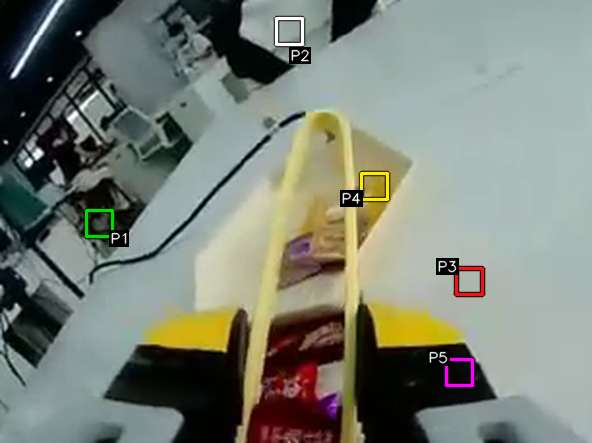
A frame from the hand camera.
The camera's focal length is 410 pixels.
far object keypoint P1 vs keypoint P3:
keypoint P1
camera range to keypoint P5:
0.08 m
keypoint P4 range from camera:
0.30 m
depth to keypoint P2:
1.01 m
